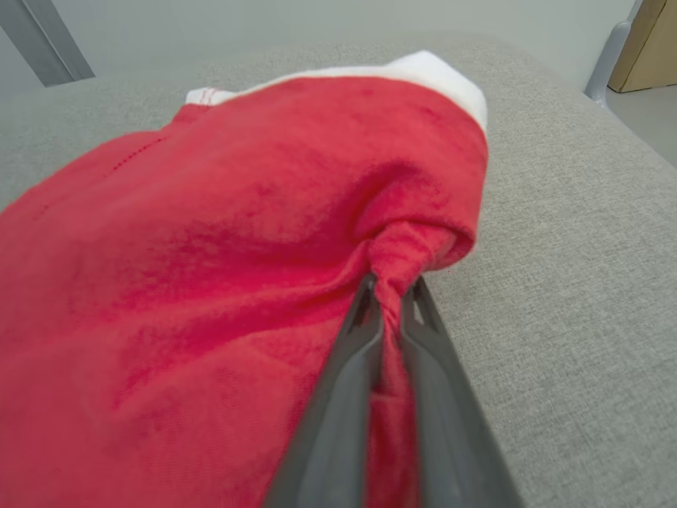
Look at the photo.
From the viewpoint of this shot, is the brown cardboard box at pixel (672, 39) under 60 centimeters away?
No
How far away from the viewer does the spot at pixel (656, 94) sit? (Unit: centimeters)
Roughly 90.5 centimeters from the viewpoint.
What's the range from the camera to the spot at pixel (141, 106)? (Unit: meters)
0.255 meters from the camera.
